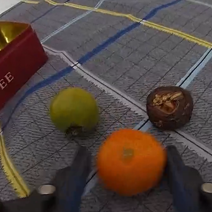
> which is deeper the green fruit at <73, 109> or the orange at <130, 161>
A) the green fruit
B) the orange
A
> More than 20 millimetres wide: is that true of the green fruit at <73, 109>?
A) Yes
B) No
A
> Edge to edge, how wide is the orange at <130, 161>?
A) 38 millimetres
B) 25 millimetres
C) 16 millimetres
A
